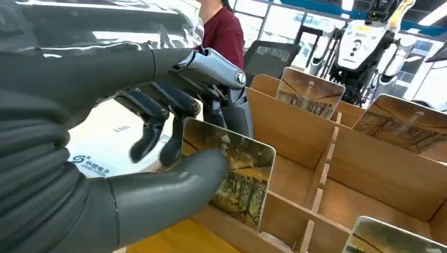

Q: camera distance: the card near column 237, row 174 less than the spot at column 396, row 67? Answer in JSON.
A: {"estimate": true}
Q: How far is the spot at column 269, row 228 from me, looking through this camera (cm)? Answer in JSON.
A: {"estimate_cm": 12.9}
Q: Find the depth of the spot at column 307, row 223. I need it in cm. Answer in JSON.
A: {"estimate_cm": 11.9}
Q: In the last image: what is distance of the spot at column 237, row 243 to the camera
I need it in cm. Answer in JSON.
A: {"estimate_cm": 11.9}
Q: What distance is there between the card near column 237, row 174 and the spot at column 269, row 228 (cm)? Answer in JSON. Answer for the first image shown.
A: {"estimate_cm": 4.2}
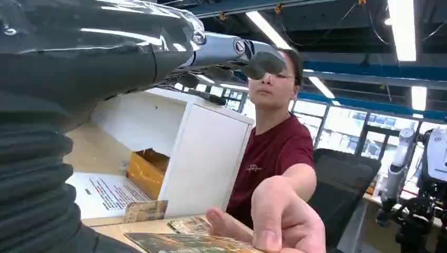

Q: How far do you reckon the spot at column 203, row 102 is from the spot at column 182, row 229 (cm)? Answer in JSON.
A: {"estimate_cm": 24.1}
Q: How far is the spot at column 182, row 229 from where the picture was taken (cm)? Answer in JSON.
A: {"estimate_cm": 41.7}
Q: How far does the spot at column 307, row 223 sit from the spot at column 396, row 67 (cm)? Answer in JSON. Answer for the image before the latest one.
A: {"estimate_cm": 148.4}
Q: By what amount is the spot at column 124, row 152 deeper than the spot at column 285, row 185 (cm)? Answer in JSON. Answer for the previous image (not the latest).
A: {"estimate_cm": 3.9}
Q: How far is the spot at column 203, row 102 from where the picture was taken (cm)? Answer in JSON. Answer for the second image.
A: {"estimate_cm": 44.1}
